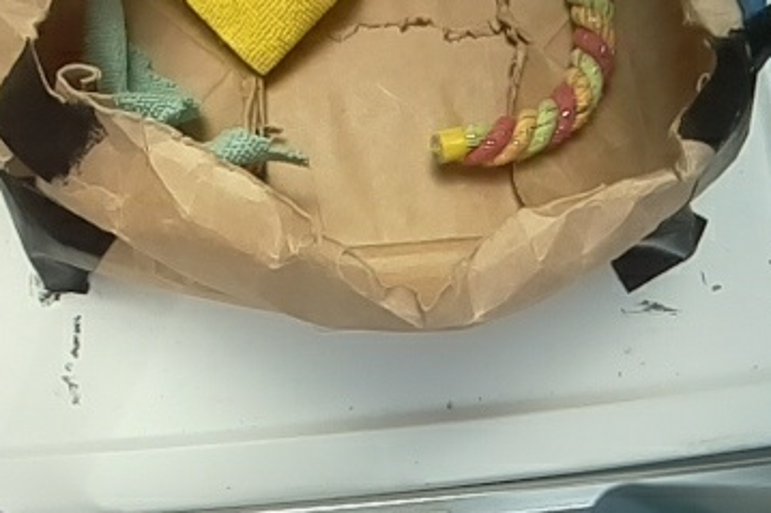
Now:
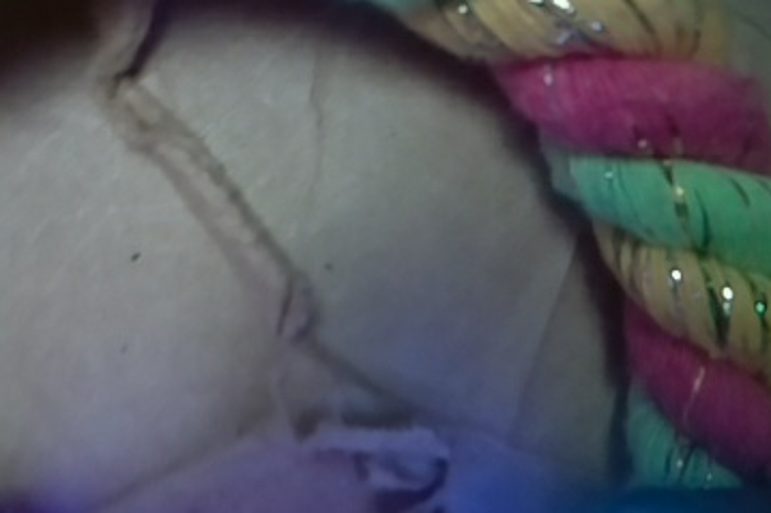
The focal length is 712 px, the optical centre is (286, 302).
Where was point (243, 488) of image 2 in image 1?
[481, 32]
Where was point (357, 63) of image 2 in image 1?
out of view
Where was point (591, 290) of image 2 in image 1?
[571, 22]
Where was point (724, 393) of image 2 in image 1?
[590, 40]
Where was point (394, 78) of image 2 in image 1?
out of view
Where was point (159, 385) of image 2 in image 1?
[472, 6]
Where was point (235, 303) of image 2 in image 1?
out of view
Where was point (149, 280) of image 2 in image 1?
out of view
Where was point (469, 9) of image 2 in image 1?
out of view
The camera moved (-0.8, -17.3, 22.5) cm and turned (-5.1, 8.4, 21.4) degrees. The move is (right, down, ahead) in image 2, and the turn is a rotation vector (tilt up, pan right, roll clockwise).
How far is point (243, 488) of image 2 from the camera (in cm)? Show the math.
Match in image 1: (481, 32)
Lens distortion: small
With the camera's turn undone = (481, 32) rotated by (5.1, -8.4, -21.4) degrees = (255, -71)
Disparity in y = -71 - 488 = -559 px
Pixels from centre = -71 - 302 = -373 px
Depth = (focal length × move down - pixels from centre × move ahead) / disparity = (712 × (-17.3) - (-373) × 22.5) / (-559) = (-12317.6 - (-8392.5)) / (-559) = -3925.1 / (-559) = 7.0 cm
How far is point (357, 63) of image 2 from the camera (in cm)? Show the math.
Match in image 1: out of view, so can't triangulate
Depth by eye ≈ 6.8 cm
